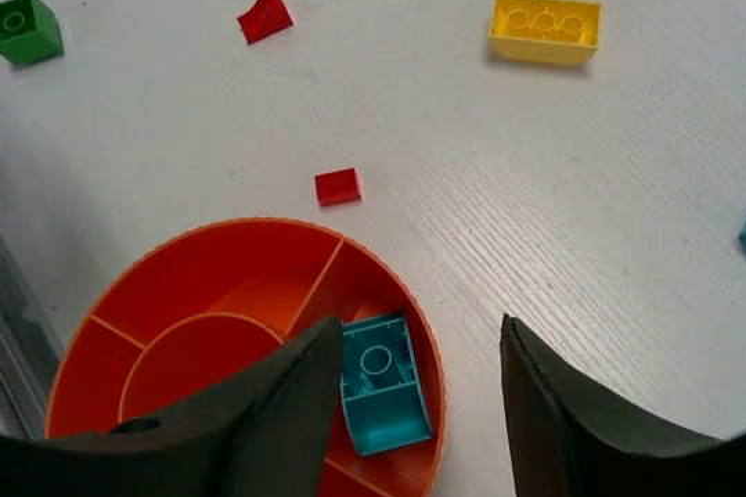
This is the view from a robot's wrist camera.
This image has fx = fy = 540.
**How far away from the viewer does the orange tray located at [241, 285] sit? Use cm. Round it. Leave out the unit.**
25

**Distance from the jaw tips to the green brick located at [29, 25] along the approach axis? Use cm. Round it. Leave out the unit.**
25

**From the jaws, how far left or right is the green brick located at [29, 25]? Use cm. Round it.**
26 left

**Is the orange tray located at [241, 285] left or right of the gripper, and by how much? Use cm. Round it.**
9 left

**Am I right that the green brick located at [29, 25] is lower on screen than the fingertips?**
no

